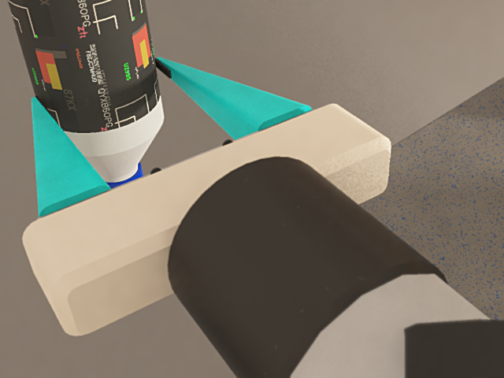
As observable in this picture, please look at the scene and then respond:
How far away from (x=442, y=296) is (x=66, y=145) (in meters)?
0.183

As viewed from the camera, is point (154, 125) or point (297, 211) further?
point (154, 125)

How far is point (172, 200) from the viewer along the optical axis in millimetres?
250

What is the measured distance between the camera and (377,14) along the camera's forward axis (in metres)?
1.788

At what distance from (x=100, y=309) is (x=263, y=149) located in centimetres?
9.2

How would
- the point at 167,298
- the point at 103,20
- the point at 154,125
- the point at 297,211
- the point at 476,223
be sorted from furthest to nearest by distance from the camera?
the point at 167,298 > the point at 476,223 > the point at 154,125 > the point at 103,20 > the point at 297,211

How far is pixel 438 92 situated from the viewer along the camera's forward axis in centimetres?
167.9

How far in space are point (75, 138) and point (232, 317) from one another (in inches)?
7.22

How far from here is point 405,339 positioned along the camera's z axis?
17.0 centimetres

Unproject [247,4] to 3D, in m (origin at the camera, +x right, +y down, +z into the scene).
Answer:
(-0.012, -0.517, 1.861)

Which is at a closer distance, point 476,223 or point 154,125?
point 154,125

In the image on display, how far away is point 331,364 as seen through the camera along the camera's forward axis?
0.580 ft

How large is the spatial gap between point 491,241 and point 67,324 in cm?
47.4

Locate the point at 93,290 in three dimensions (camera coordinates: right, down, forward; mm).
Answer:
(-54, 35, 228)

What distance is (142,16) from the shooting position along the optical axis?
33.7cm

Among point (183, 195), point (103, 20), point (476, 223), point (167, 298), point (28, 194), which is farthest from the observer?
point (28, 194)

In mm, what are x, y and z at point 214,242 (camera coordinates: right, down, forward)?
(-12, 17, 216)

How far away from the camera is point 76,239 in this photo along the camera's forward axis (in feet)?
0.774

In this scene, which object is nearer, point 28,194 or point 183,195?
point 183,195

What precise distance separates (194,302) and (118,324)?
4.641ft

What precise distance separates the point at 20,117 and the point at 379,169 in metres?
1.708

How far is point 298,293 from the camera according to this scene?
18.9cm

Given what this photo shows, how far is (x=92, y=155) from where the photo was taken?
35.7cm
